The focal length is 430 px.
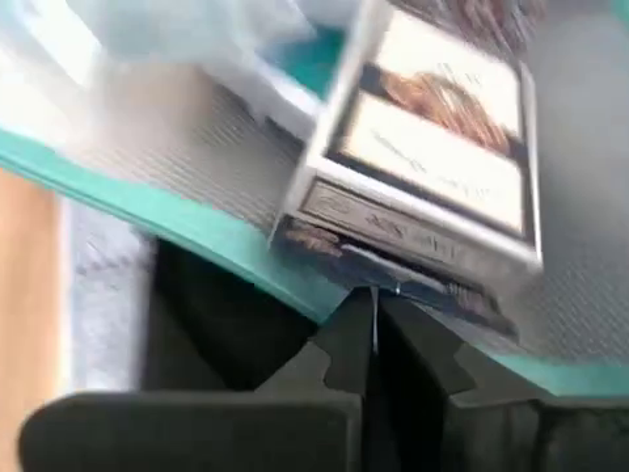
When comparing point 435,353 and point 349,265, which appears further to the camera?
point 349,265

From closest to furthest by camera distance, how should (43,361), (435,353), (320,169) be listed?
(435,353) → (320,169) → (43,361)

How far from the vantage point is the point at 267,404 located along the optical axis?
34 millimetres

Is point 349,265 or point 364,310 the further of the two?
point 349,265

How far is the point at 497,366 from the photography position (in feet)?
0.213

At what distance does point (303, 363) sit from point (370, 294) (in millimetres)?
36

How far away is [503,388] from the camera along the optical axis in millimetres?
59

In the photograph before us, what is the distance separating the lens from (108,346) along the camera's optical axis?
168 mm

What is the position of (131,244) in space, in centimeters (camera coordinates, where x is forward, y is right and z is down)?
(18.1, -7.6, 0.4)

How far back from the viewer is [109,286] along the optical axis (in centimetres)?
17.7

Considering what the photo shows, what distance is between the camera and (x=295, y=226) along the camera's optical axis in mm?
105

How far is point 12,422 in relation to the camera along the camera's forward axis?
15.6 cm

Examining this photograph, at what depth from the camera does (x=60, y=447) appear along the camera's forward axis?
36 mm

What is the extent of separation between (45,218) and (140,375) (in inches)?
3.25

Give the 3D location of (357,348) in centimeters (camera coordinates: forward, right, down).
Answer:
(7.1, 0.7, 1.9)

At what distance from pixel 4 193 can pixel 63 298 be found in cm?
5.8

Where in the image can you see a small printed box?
(423, 157)

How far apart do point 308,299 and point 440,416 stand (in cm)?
5.6
